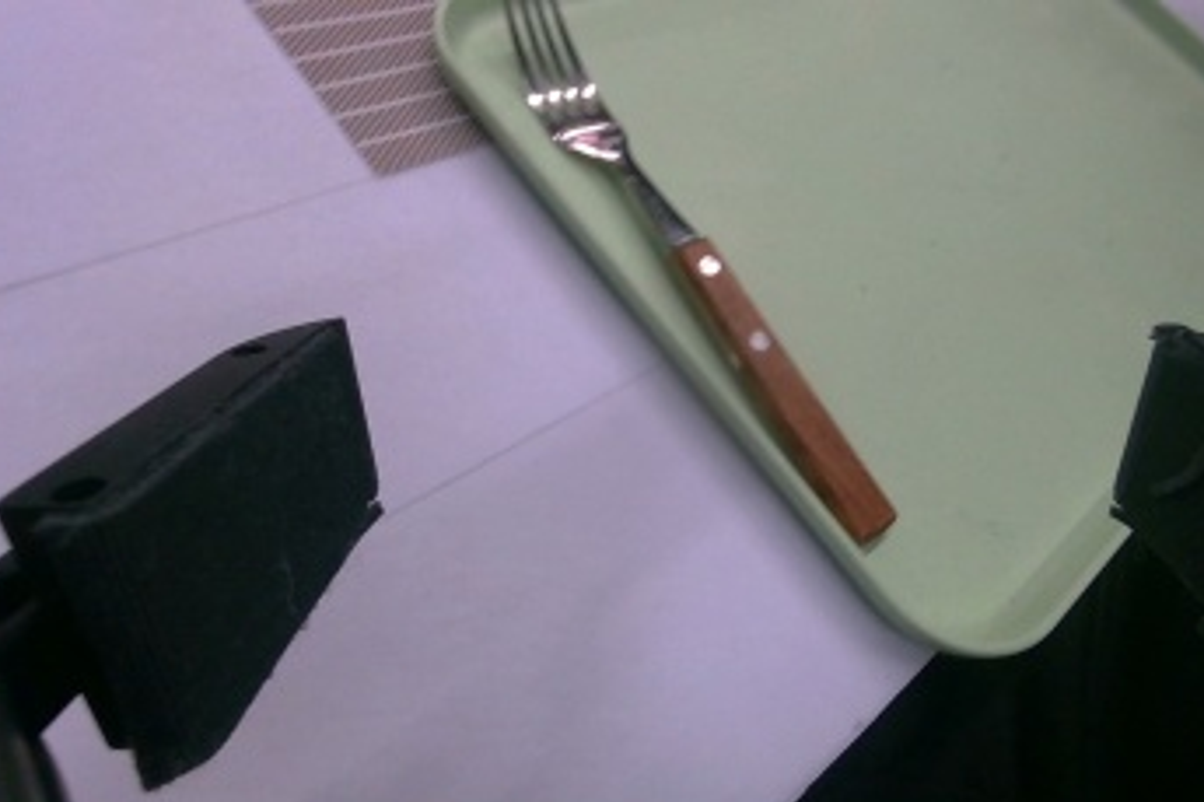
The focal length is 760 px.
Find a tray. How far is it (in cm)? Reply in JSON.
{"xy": [995, 183], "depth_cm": 30.3}
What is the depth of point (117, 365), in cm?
17.2
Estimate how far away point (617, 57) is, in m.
0.269
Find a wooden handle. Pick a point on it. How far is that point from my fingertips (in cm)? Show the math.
Where the fingertips would meet: pixel (726, 387), depth ≈ 10.8 cm
Wooden handle: pixel (810, 432), depth ≈ 20.8 cm
Ahead = object depth − fingertip depth = 20.8 − 10.8 = 10.0 cm
Right of the fingertips ≈ 2.7 cm
Down from the fingertips ≈ 0.8 cm
Straight-line distance = √(ahead² + right² + down²) = √(10.0² + 2.7² + 0.8²) = 10.4 cm
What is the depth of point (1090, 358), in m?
0.271
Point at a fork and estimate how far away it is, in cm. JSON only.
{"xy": [565, 103], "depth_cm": 25.1}
